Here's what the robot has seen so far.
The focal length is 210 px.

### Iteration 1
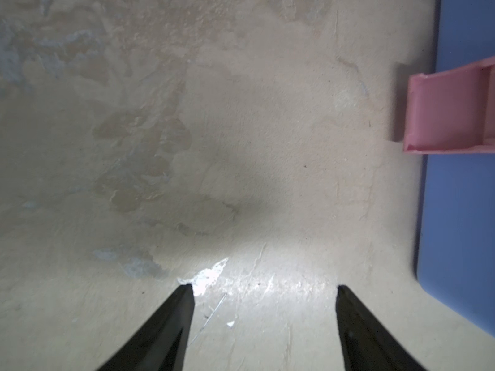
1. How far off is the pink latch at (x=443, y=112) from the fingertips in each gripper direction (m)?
right 0.113, up 0.065 and forward 0.069

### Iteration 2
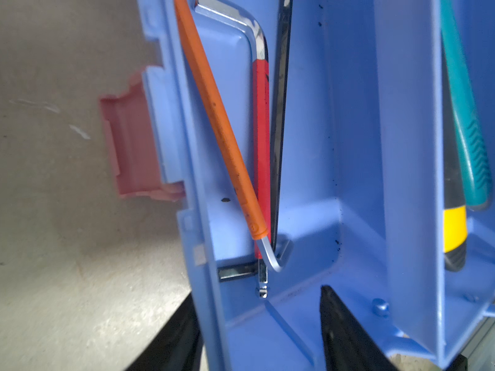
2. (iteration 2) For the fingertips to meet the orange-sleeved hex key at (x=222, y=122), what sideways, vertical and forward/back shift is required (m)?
left 0.022, up 0.062 and forward 0.057
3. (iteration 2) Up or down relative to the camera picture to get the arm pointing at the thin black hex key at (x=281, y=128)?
up

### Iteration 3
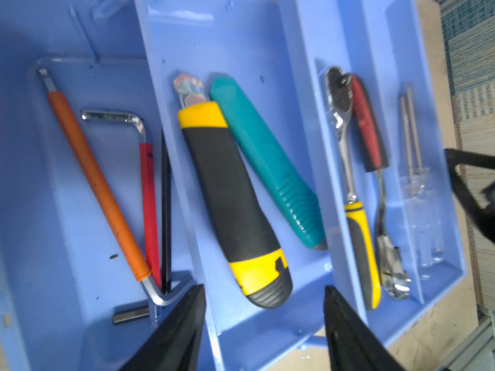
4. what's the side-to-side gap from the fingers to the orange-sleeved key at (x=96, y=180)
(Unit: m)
left 0.141
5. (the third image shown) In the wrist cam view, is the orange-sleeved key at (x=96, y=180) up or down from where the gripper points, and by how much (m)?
up 0.008
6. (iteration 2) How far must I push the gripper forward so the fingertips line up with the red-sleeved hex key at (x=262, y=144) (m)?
0.071
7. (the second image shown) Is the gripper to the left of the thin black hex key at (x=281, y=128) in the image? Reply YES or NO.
YES
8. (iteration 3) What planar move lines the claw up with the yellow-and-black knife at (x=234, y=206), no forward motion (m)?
left 0.018 and up 0.013
